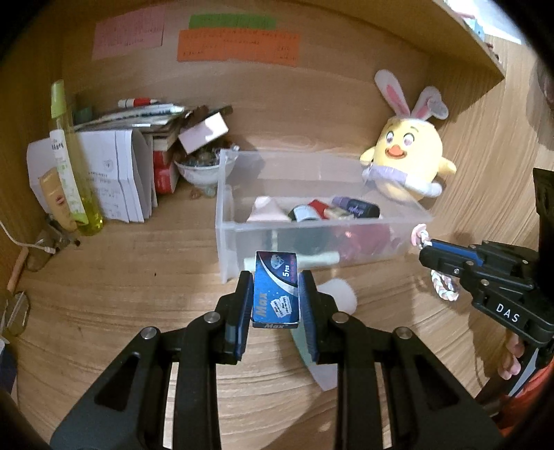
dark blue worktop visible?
no

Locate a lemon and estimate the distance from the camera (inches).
No lemon in view, so I can't say.

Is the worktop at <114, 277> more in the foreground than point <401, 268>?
yes

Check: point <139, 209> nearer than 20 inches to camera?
yes

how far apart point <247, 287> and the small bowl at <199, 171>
9.3 inches

